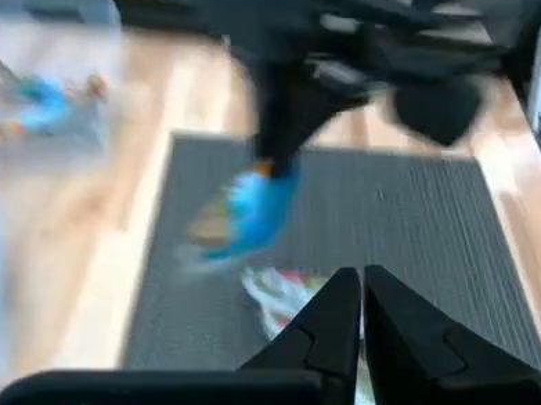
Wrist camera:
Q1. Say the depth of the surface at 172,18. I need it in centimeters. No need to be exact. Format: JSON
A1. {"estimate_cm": 63}

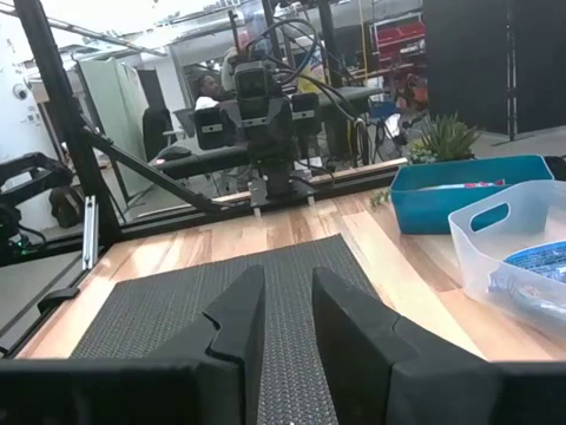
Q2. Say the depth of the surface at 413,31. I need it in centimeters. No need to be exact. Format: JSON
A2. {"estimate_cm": 419}

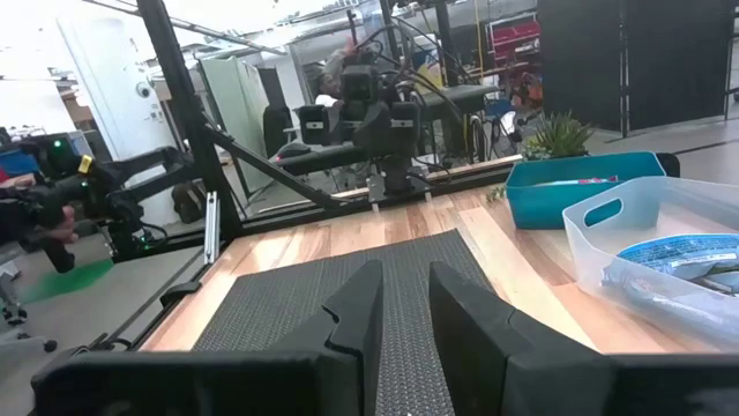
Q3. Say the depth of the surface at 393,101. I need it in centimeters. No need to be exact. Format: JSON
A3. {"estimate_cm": 63}

